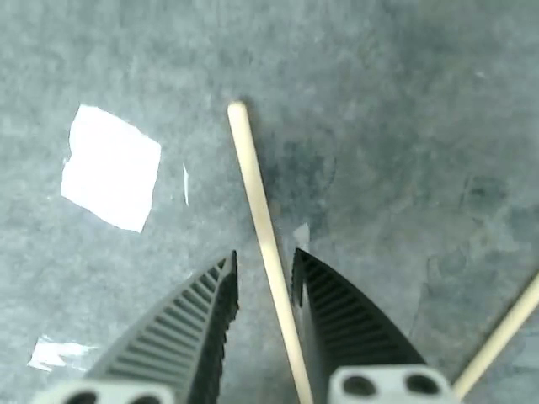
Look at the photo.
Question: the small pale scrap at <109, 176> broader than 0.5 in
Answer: yep

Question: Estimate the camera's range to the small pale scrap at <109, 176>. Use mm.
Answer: 127 mm

